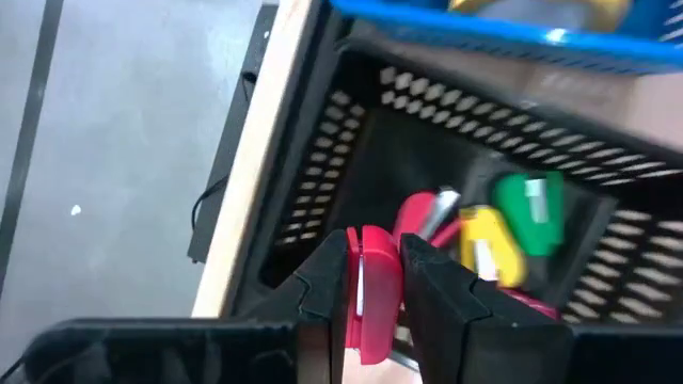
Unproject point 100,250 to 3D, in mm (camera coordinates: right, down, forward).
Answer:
(-863, 195, 1215)

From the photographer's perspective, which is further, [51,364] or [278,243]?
[278,243]

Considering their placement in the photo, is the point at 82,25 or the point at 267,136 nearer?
the point at 267,136

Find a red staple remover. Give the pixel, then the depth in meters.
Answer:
(372, 288), 0.087 meters

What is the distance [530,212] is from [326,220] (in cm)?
10.2

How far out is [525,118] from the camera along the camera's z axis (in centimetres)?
13.4

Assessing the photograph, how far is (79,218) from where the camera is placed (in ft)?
4.03

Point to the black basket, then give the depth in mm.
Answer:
(342, 160), 186 mm

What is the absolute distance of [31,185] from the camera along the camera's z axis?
50.00 inches

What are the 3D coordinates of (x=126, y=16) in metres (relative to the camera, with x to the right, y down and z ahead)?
(-0.720, -0.592, 1.131)

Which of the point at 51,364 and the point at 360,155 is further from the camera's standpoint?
the point at 360,155

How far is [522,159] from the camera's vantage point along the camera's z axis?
0.17m

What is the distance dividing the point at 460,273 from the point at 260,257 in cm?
10.0

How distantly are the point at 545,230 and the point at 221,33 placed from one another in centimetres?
114.7

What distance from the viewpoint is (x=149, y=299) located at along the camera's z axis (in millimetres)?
1177

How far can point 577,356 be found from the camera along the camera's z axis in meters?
0.04

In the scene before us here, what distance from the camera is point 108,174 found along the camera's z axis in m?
1.19

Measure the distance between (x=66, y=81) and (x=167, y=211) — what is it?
601 millimetres

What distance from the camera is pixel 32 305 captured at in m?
1.30
